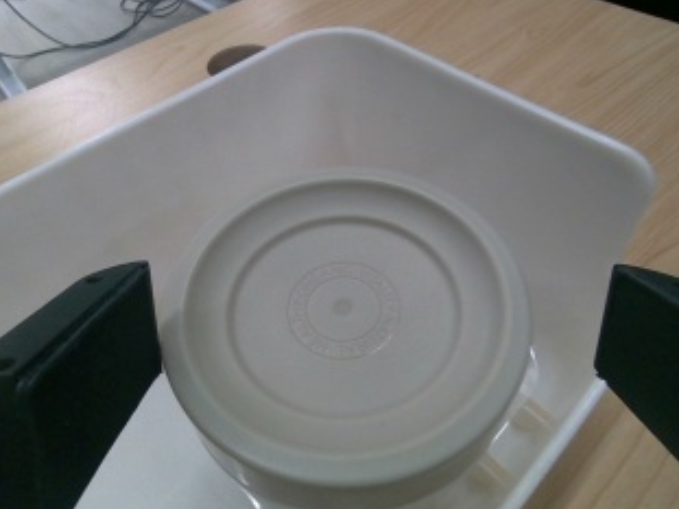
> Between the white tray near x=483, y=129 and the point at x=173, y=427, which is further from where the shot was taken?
point at x=173, y=427
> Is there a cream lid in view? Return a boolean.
true
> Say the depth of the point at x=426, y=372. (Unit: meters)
0.095
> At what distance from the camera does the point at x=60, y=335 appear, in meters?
0.065
